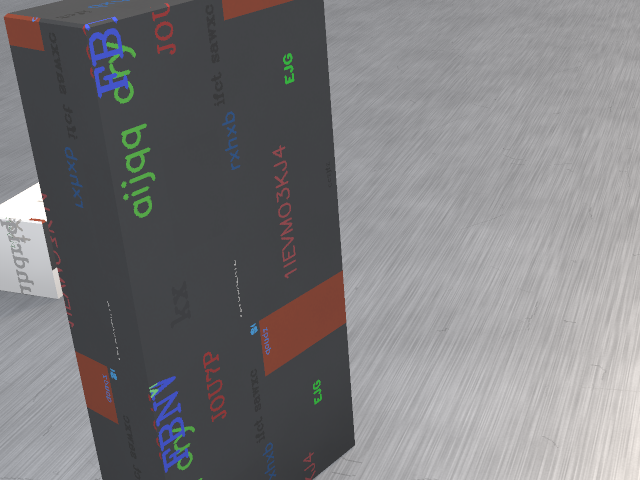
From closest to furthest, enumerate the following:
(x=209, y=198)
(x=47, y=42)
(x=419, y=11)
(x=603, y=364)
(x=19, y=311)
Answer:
1. (x=47, y=42)
2. (x=209, y=198)
3. (x=603, y=364)
4. (x=19, y=311)
5. (x=419, y=11)

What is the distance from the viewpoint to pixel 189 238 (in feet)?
0.865

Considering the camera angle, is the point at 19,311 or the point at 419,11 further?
the point at 419,11

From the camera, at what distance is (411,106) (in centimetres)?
72.9

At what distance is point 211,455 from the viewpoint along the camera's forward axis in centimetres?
29.2

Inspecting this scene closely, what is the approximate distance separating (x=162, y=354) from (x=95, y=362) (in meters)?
0.027

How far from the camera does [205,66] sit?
0.833ft

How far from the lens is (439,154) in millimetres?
629

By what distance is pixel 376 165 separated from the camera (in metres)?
0.619

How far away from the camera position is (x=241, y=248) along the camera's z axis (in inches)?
11.06

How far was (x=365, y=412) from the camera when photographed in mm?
372

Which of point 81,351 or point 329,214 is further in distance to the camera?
point 329,214

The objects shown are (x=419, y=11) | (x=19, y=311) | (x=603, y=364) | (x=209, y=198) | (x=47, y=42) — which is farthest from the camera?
(x=419, y=11)

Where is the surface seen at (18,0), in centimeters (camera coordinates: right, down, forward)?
(-41.2, -32.7, 129.3)

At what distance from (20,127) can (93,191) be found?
54.4 cm

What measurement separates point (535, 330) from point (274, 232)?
0.569 feet

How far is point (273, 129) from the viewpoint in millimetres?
280

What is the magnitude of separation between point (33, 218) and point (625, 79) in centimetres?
49.3

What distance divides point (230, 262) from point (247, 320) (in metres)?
0.022

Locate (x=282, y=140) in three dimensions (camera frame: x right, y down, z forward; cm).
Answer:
(-1.1, -3.0, 28.4)

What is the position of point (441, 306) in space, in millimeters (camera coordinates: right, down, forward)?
(57, 31, 444)

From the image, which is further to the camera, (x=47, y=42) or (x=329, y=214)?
(x=329, y=214)

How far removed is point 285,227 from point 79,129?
7.8 cm
